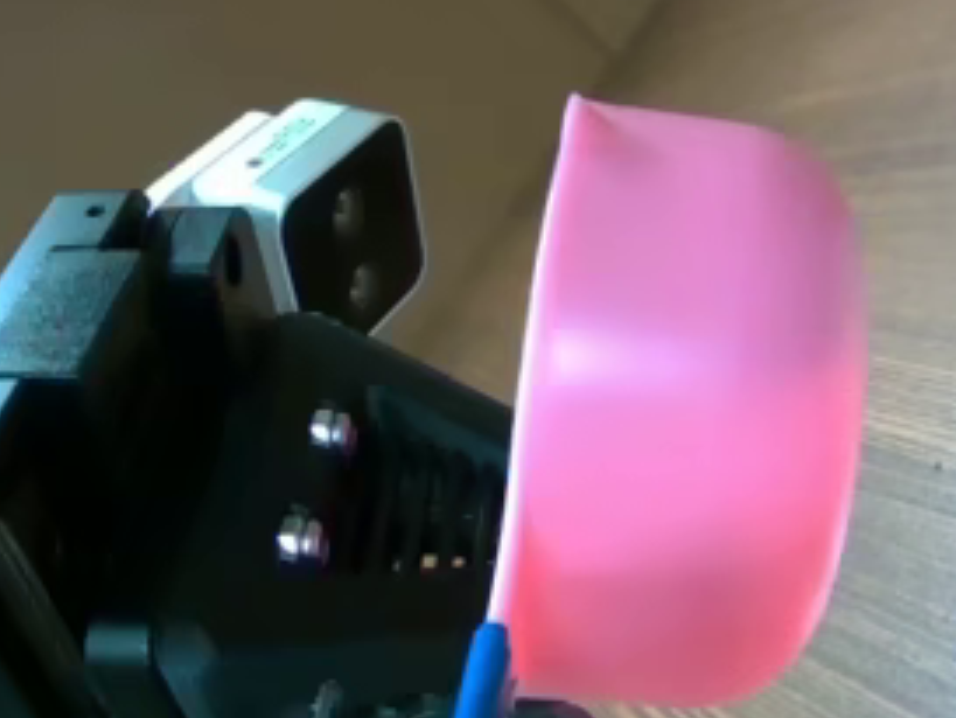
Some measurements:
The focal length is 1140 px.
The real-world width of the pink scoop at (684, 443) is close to 3.4 cm.
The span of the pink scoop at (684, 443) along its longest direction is 6.5 cm.
